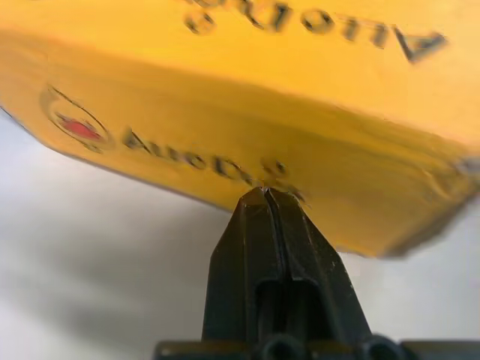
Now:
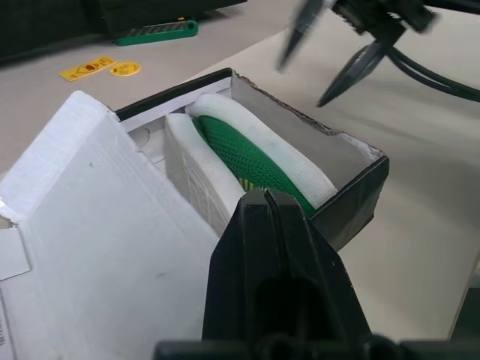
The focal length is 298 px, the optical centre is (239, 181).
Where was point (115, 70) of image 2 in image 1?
out of view
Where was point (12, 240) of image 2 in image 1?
out of view
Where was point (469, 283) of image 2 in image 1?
out of view
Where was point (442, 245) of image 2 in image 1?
out of view
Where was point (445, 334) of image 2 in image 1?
out of view
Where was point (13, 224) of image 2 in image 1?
out of view
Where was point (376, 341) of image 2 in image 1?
on the gripper
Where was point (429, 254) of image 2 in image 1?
out of view
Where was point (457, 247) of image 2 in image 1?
out of view
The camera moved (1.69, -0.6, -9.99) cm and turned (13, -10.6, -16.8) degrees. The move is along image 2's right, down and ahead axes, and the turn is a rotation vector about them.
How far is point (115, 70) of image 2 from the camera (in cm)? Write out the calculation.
In image 1: out of view, so can't triangulate
Depth: about 41.4 cm
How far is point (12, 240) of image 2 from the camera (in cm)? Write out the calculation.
In image 1: out of view, so can't triangulate
Depth: about 22.1 cm
